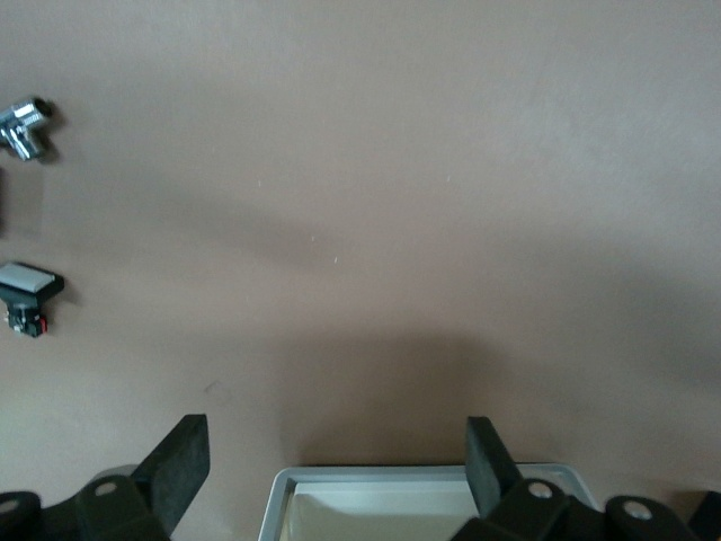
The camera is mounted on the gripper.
Of the spot at (613, 223) and the spot at (243, 414), the shallower in depth is the spot at (613, 223).
Along the camera's viewing axis, the spot at (338, 63) is 309 millimetres out.
The z-distance from the camera to the spot at (291, 259) is 361 millimetres.
The camera's distance to the spot at (686, 255) comes out to 339 millimetres.
In camera coordinates, the spot at (255, 140) has a depth of 330 millimetres.
